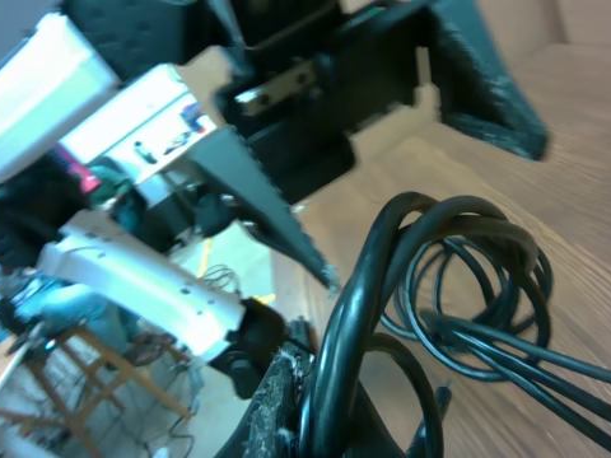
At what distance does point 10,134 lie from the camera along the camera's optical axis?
31.0 centimetres

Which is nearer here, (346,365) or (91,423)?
(346,365)

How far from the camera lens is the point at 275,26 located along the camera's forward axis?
17.4cm

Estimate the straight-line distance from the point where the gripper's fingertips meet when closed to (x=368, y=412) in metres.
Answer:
0.029

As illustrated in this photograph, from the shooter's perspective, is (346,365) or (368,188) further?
(368,188)

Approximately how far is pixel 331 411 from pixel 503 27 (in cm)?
105.9

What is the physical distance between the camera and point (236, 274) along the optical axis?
2.741 meters

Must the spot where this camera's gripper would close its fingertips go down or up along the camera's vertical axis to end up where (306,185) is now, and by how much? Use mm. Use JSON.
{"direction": "up", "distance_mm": 57}

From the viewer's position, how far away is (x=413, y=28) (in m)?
0.183

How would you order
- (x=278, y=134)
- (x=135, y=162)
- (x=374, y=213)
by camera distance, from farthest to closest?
(x=135, y=162)
(x=374, y=213)
(x=278, y=134)

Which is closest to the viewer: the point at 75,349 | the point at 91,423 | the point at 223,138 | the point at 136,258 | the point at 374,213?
the point at 223,138

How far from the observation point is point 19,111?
29.6cm

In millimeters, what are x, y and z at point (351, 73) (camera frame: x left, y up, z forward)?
(-21, 70, 184)

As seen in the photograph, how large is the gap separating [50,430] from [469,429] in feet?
7.412

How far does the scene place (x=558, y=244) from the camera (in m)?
0.491

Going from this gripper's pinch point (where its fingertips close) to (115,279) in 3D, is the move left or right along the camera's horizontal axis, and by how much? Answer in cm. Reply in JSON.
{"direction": "left", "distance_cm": 18.8}

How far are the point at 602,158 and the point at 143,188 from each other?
3.656m

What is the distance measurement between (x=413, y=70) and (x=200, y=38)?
12.9 centimetres

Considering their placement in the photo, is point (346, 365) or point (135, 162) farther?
point (135, 162)

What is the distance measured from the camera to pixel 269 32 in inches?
6.91

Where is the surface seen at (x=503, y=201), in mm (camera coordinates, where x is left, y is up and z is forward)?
(-300, 41, 608)

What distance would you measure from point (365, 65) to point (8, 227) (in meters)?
0.339

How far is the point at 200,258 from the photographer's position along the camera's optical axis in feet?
10.929

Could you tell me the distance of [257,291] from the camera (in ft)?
7.846

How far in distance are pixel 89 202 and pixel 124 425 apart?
195.3 centimetres

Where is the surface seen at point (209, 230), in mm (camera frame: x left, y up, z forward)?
(791, -15, 3475)

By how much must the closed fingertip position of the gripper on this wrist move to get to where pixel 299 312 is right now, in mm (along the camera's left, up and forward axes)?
(13, -105, 596)
